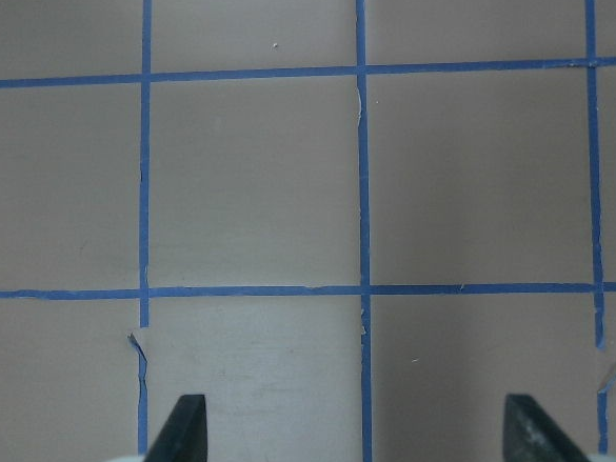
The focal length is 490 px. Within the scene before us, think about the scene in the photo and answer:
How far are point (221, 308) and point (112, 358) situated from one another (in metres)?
0.132

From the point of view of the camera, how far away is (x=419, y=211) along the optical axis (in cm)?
51.9

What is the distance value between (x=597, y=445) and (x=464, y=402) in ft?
0.461

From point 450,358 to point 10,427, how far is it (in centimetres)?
48.3

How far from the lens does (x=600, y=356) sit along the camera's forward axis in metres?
0.499

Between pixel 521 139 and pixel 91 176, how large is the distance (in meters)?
0.469

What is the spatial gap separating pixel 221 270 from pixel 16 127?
0.934ft

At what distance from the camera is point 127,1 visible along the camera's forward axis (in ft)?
1.808

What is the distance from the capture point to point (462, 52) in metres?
0.524

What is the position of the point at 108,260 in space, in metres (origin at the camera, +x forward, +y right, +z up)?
(0.538, -0.218, -0.032)

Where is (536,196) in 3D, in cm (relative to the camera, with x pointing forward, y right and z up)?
(51.2, 24.1, 3.7)

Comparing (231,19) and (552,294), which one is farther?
(231,19)

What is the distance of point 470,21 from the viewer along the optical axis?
525 mm

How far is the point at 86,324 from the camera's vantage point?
0.536 meters

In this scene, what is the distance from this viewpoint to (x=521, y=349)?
1.656 ft

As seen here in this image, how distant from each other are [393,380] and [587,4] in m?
0.451

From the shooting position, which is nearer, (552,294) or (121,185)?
(552,294)

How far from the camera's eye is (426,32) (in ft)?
1.731

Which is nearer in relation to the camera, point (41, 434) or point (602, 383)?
point (602, 383)

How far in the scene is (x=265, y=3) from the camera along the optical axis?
1.775ft

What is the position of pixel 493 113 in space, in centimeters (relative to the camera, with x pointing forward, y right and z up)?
(51.9, 19.8, 12.6)
